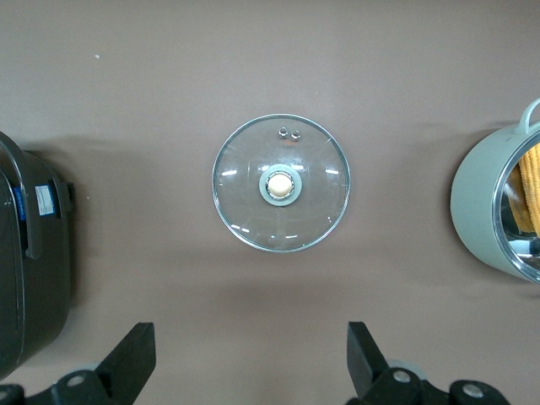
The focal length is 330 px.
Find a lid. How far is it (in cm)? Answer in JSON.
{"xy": [281, 184], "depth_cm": 52.6}
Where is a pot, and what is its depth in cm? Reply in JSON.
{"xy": [481, 212], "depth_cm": 46.8}
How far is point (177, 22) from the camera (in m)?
0.547
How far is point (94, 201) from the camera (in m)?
0.585
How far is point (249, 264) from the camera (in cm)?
58.8
